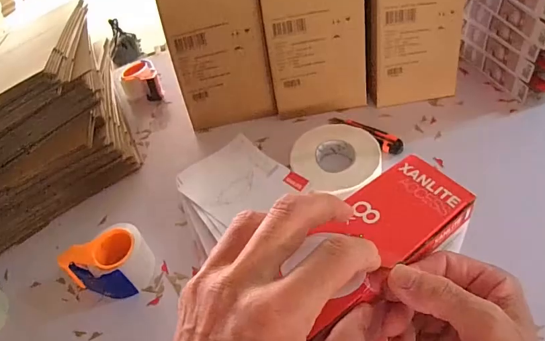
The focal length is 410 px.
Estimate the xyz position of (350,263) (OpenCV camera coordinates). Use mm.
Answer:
(36, 43, 185)

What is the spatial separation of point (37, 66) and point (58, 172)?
21.4cm

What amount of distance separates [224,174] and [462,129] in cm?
47.7

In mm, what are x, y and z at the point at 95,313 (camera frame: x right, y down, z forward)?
(-307, 219, 614)

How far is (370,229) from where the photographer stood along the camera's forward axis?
246mm

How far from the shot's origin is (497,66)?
85.5cm

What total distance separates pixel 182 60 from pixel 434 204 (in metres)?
0.669

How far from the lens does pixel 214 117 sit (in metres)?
0.890

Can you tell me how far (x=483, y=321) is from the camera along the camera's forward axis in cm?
17.6

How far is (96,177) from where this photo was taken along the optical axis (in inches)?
31.61

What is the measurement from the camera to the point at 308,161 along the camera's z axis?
736 millimetres

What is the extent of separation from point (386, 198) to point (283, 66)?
57.9 centimetres

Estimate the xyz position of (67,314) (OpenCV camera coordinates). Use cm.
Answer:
(-36.8, 22.5, 62.0)

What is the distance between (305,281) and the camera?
0.171 metres

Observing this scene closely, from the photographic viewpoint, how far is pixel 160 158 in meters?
0.867

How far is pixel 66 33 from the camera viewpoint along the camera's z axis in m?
0.762
